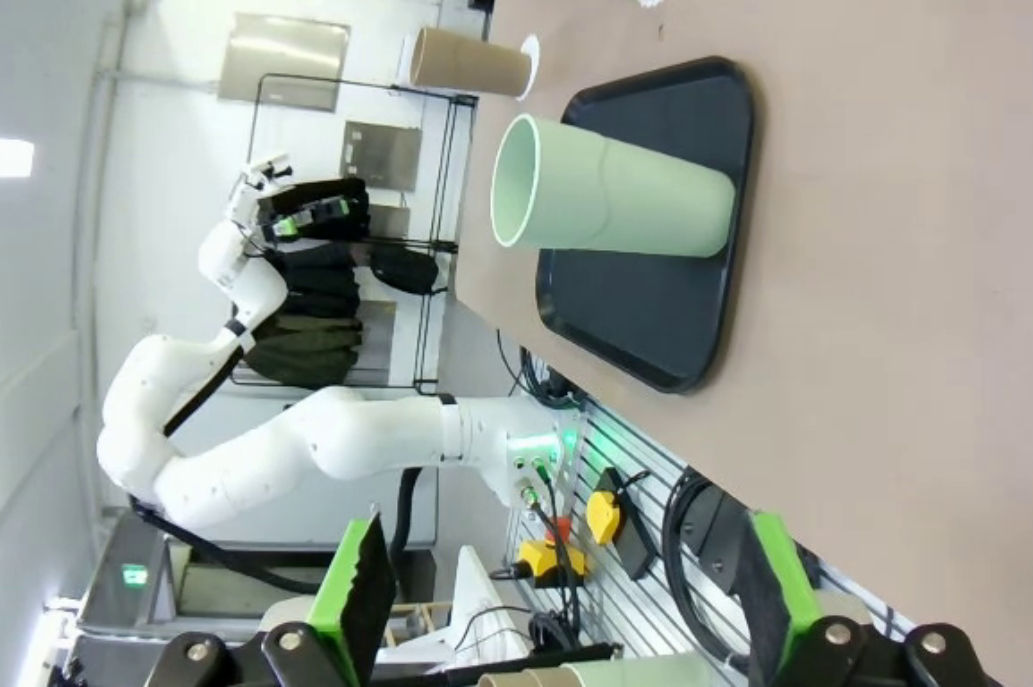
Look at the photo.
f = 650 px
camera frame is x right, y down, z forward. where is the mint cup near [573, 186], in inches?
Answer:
(0.7, -3.8, 15.1)
